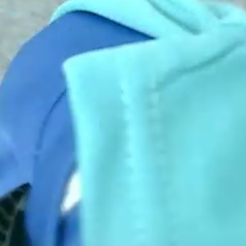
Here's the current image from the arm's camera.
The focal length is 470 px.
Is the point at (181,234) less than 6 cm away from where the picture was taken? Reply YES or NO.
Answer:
NO
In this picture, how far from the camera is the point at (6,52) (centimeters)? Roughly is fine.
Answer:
Its depth is about 38 cm.
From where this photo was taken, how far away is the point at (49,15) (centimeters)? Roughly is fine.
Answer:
Depth: 38 cm.
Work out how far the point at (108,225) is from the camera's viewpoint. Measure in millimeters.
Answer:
Roughly 99 mm.
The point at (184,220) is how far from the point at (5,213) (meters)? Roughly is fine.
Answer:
Roughly 0.04 m.
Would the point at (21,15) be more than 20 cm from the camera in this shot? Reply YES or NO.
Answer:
YES
